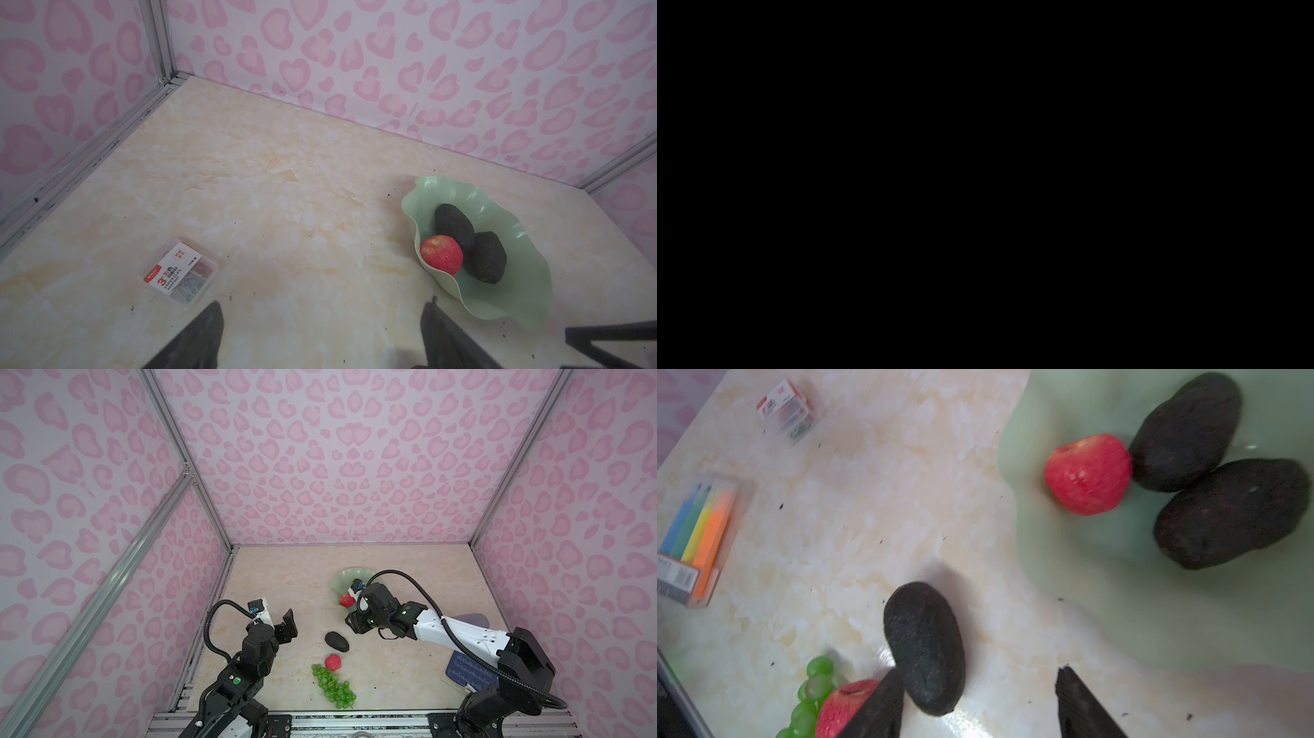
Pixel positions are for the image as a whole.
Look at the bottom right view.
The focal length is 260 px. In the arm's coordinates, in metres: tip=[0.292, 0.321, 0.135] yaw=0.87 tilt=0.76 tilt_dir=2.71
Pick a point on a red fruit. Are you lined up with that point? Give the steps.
Red fruit: at (1087, 473)
Spot straight below the gripper: (1013, 639)
Gap right in the picture ~ 0.059 m
Gap up in the picture ~ 0.102 m
Picture right, in the arm's axes = (cos(yaw), sin(yaw)) = (cos(0.87), sin(0.87)) = (0.645, 0.764)
Picture up, in the arm's axes = (-sin(yaw), cos(yaw)) = (-0.764, 0.645)
Move = gap right * picture right + gap up * picture up = 0.059 * (0.645, 0.764) + 0.102 * (-0.764, 0.645) = (-0.040, 0.111) m
Target = tip + move = (0.292, 0.321) + (-0.040, 0.111) = (0.252, 0.432) m
Distance to move = sqrt((-0.040)**2 + 0.111**2) = 0.118 m
Lined up (within 0.02 m)? 0.118 >= 0.02, so no
